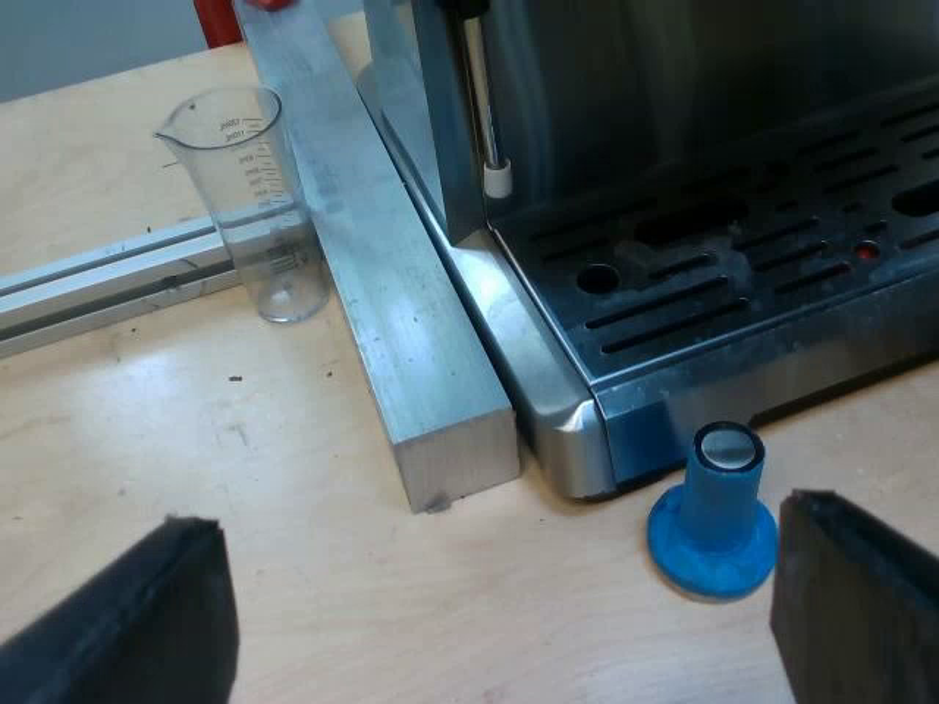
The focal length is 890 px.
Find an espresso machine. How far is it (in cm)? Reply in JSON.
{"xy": [690, 191], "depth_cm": 42.7}
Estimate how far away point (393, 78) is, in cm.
44.4
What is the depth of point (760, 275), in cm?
38.4
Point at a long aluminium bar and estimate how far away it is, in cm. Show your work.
Location: (383, 279)
Opposite edges: (326, 259), (423, 225)
Span in pixels = sqrt((423 - 326)^2 + (259 - 225)^2) = 103 px
True span: about 5.0 cm
Depth = focal length * true span / span in pixels = 890 * 5.0 / 103 = 43.2 cm
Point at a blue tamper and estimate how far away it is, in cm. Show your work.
Location: (716, 515)
Opposite edges: (650, 511), (769, 511)
Span in pixels = 769 - 650 = 119 px
True span: about 4.7 cm
Depth = focal length * true span / span in pixels = 890 * 4.7 / 119 = 35.2 cm
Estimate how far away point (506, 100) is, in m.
0.384
